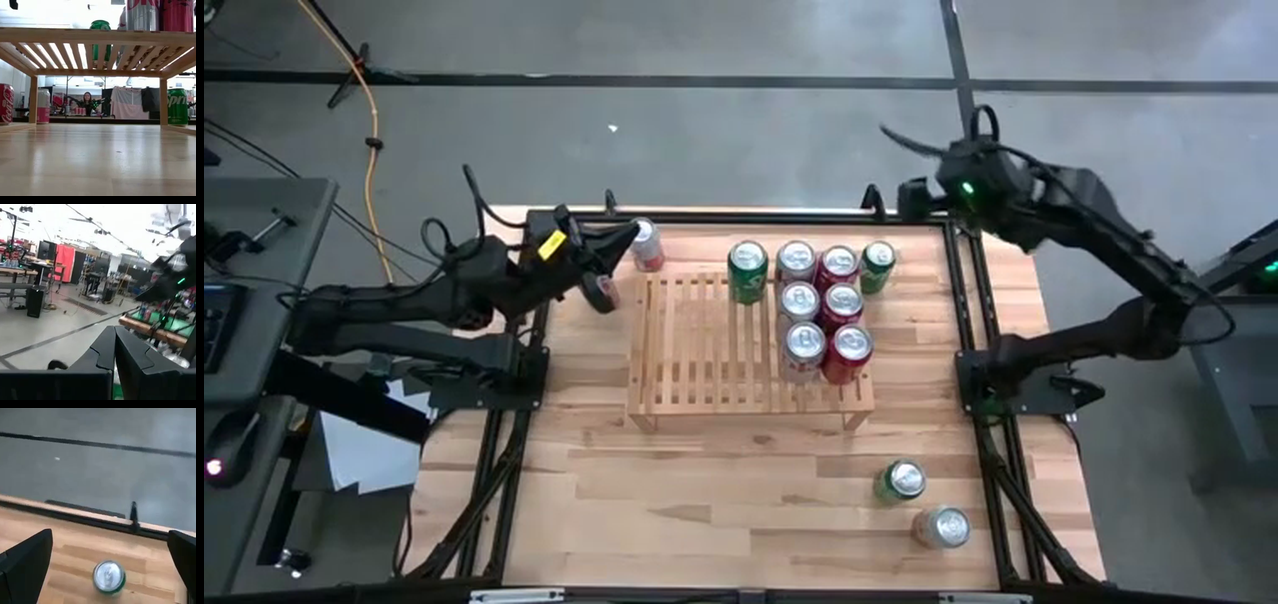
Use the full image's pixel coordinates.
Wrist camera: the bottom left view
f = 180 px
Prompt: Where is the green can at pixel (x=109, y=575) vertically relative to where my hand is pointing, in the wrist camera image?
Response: 18.0 centimetres down

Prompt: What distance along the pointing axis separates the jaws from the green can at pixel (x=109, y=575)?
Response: About 16.5 centimetres

